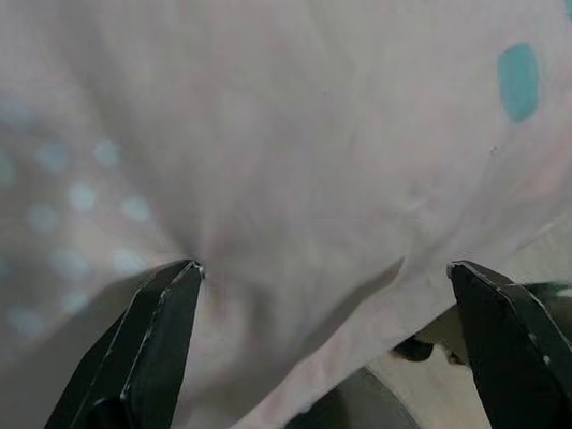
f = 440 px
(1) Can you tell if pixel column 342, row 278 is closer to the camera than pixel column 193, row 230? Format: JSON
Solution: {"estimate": false}
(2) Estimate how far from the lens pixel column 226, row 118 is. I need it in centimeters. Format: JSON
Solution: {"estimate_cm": 9.9}
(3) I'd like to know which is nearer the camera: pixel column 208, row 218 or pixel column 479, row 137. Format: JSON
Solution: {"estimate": "pixel column 208, row 218"}
